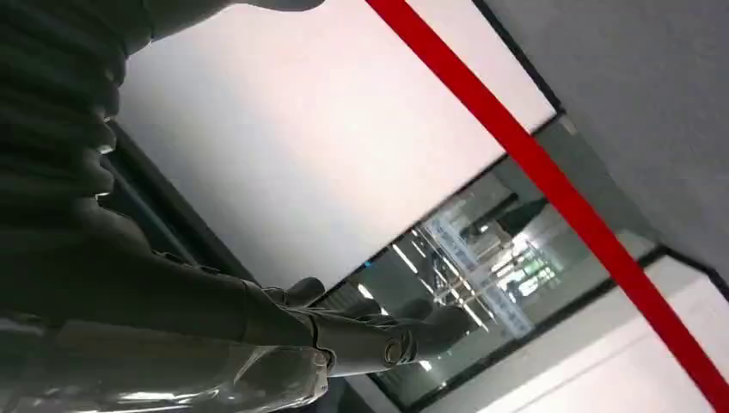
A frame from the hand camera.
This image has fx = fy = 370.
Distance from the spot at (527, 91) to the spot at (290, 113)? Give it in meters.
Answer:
Roughly 1.74 meters.
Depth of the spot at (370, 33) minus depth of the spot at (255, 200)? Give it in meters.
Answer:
Roughly -0.41 meters.
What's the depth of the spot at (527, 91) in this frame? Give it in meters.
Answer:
Roughly 2.73 meters.
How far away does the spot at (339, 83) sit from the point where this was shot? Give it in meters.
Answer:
Roughly 2.61 meters.
